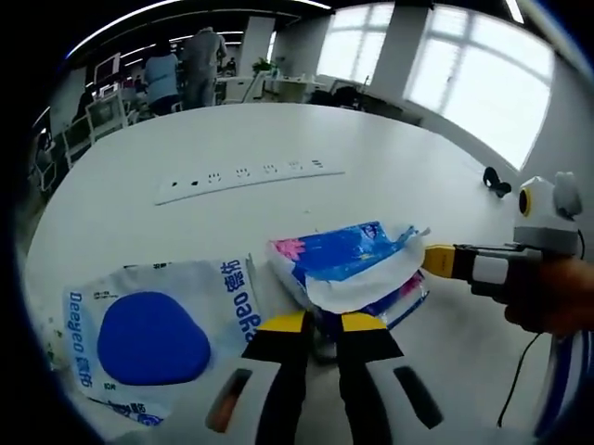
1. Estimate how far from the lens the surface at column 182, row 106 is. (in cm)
156 centimetres from the camera.
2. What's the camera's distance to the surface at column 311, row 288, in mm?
Looks like 107 millimetres.
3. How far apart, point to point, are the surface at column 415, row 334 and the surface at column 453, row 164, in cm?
Just about 77 centimetres.
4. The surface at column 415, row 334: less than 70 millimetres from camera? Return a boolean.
false
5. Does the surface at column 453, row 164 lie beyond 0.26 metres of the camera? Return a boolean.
true
